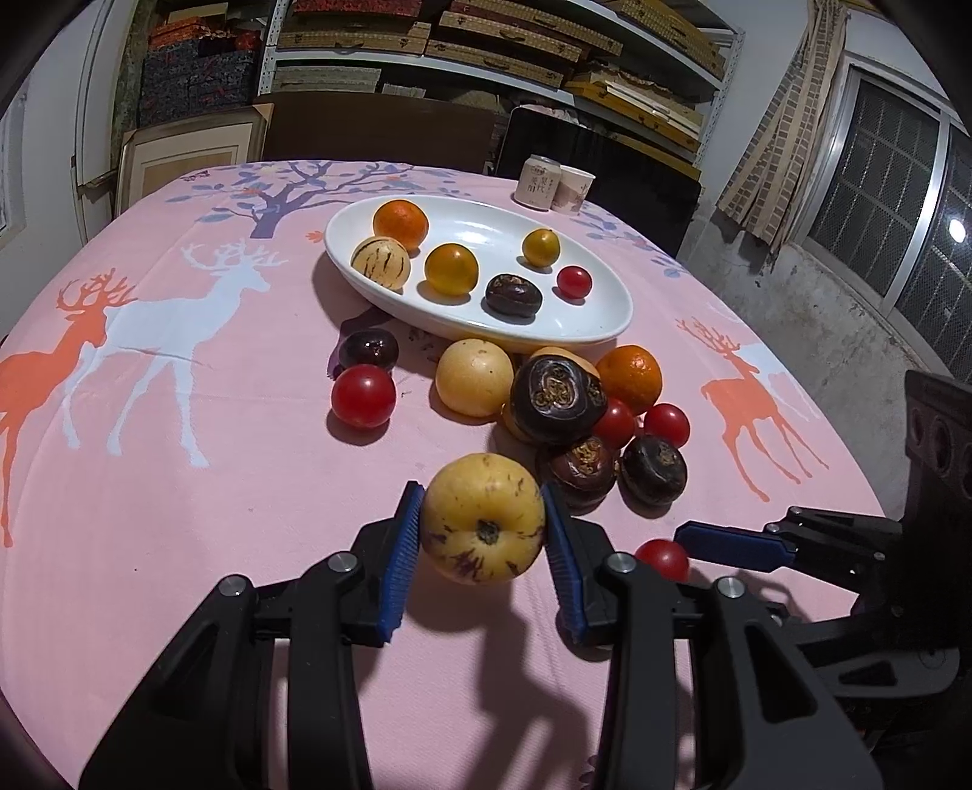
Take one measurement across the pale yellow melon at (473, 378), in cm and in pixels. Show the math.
True span ≈ 4.1 cm
Opposite edges: (466, 417), (481, 339)
Span in the image = √((481 - 466)² + (417 - 339)²) = 79 px
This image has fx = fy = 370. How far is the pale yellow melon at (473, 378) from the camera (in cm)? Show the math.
Distance from the camera = focal length · true span / span in the image = 370 · 4.1 / 79 = 19.2 cm
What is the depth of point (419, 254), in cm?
30.7
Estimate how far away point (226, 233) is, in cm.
27.8
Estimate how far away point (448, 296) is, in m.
0.263
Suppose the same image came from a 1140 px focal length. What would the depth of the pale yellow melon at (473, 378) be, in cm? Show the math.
Distance from the camera = focal length · true span / span in the image = 1140 · 4.1 / 79 = 59.2 cm
